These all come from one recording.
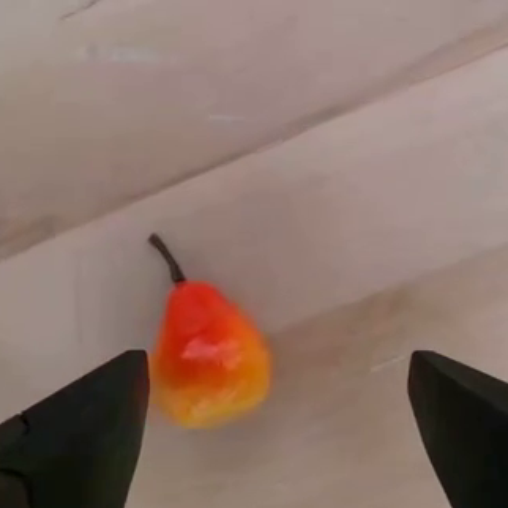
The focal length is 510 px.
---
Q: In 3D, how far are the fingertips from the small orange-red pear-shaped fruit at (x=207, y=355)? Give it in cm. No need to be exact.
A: 2 cm
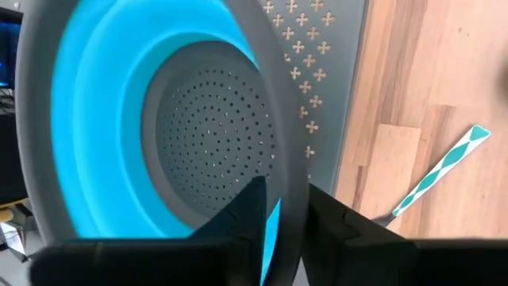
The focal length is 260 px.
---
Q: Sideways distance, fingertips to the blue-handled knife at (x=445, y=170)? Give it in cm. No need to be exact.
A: Right: 18 cm
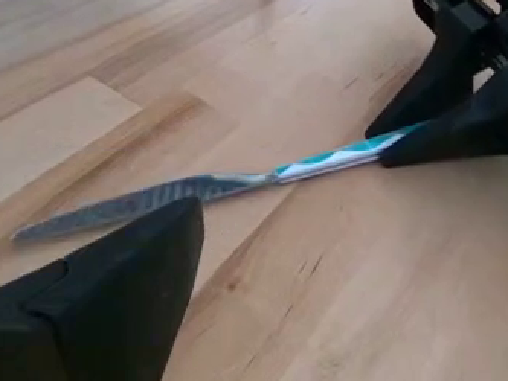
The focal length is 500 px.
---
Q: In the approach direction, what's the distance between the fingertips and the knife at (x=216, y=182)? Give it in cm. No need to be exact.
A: 12 cm
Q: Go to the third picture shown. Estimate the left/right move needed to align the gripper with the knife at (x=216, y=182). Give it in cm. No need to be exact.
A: Left: 6 cm
